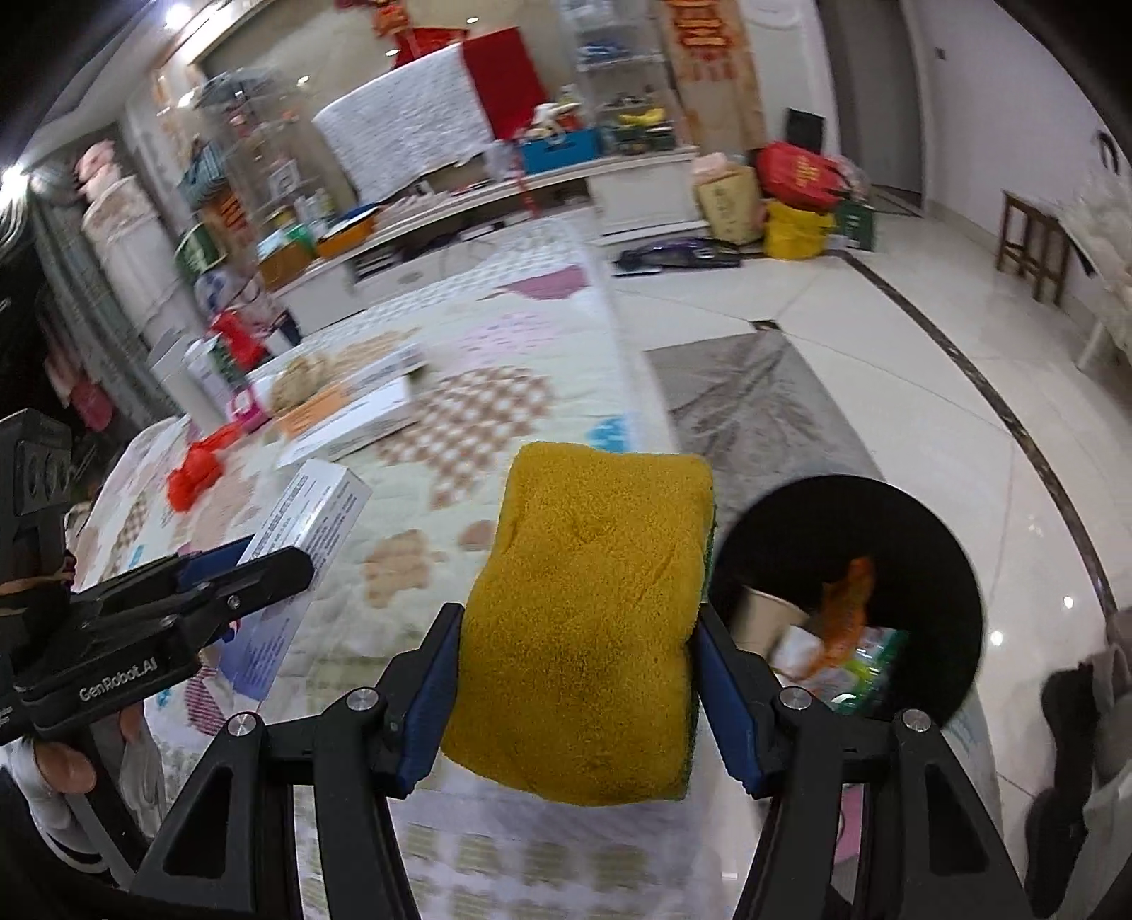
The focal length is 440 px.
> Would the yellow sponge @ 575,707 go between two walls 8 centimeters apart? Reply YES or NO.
YES
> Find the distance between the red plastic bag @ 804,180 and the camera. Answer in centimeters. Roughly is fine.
110 centimeters
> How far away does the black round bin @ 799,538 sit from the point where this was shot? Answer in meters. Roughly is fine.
0.30 meters
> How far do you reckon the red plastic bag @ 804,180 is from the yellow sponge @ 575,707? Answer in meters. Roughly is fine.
1.81 meters
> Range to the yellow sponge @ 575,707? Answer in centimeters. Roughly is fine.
9 centimeters
